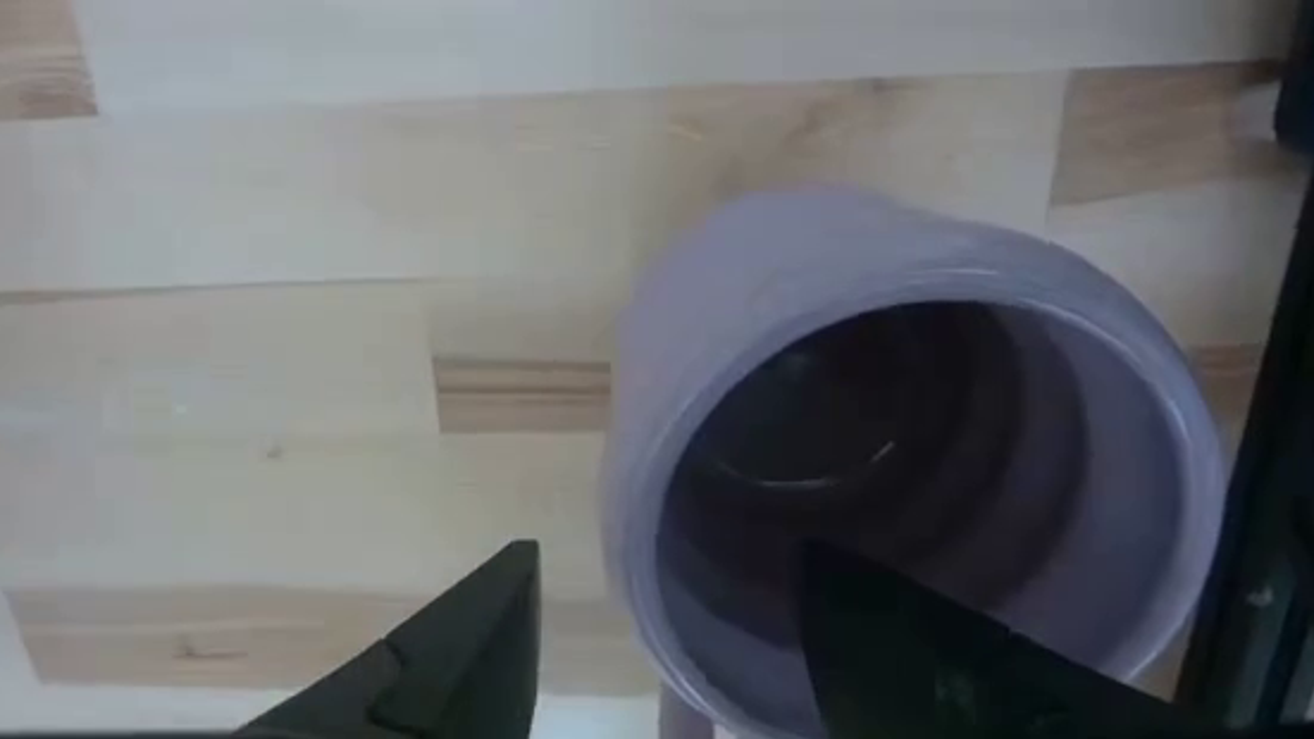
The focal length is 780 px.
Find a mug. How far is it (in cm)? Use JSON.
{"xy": [907, 392], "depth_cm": 19.2}
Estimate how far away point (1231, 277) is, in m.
0.185
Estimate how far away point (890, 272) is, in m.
0.091
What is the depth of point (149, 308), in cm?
21.3
